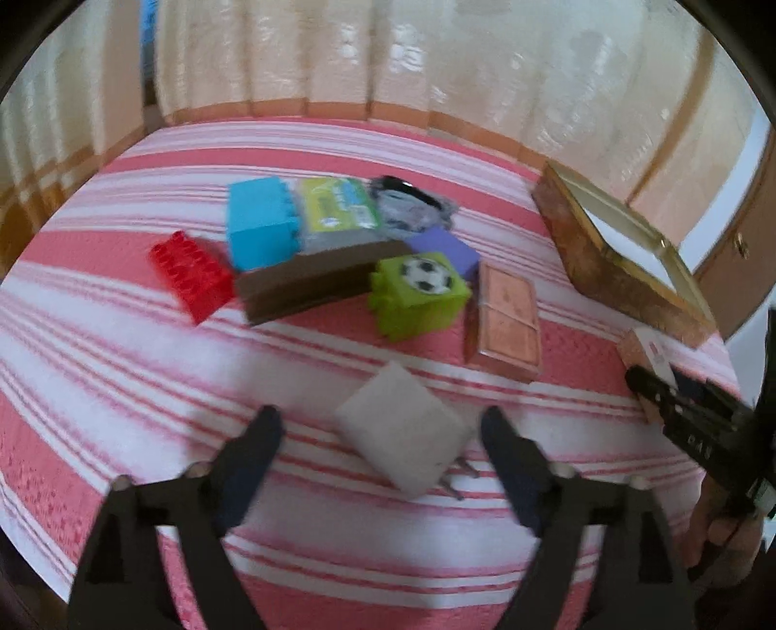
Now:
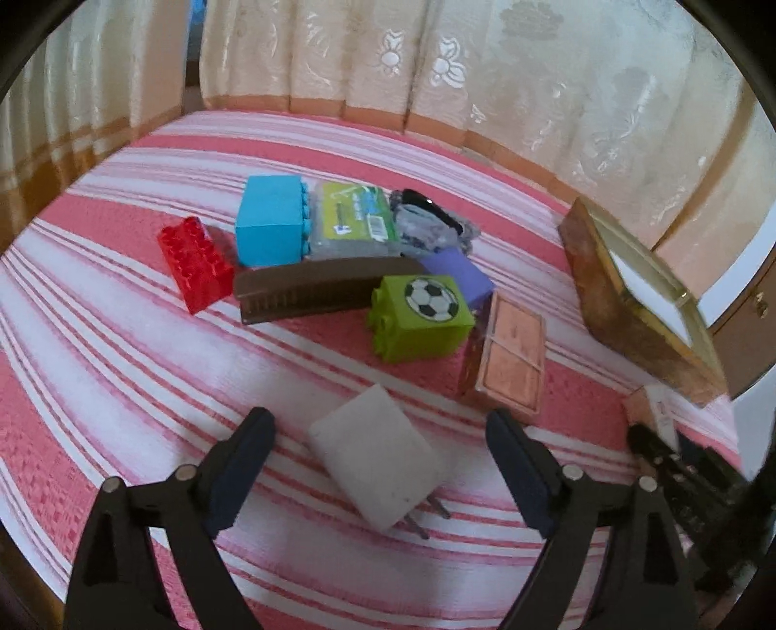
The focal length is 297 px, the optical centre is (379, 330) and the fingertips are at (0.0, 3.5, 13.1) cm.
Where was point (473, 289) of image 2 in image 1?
[462, 262]
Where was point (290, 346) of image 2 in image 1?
[298, 339]
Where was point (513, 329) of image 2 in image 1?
[505, 294]
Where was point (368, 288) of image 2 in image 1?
[364, 273]
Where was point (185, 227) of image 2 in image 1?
[174, 242]
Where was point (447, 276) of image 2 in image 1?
[437, 253]
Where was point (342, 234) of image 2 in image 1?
[330, 226]
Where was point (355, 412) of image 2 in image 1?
[377, 392]
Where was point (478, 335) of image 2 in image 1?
[474, 305]
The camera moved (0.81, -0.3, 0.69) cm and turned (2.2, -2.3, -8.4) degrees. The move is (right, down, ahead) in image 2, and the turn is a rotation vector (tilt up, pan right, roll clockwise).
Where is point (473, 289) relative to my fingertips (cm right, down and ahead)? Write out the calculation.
In image 1: (462, 262)
Lens distortion: small
Without the rotation = (462, 262) rotated by (-2.2, 2.3, 8.4) degrees = (483, 287)
Shift in x = 483 - 473 = 10 px
Pixels from centre = 483 - 379 = 104 px
Depth = (focal length * move right - pixels from centre * move ahead) / shift = (297 * 0.81 - 104 * 0.69) / 10 = (240.57 - 71.76) / 10 = 168.81 / 10 = 16.9 cm
Right of the camera: about 5.6 cm
Down from the camera: about -2.5 cm
Offset = (right, down, depth) - fingertips = (5.6, -2.5, 16.9) - (0.0, 3.5, 13.1) = (5.6, -6.0, 3.8) cm
Is that point where the fingertips would close? no
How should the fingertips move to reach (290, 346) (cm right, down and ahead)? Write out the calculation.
In image 1: (298, 339)
Lens distortion: too large to triangulate
Depth by eye: about 14.1 cm
Right of the camera: about -4.4 cm
Down from the camera: about 0.8 cm
Offset = (right, down, depth) - fingertips = (-4.4, 0.8, 14.1) - (0.0, 3.5, 13.1) = (-4.4, -2.7, 1.0) cm
Is that point where the fingertips would close? no
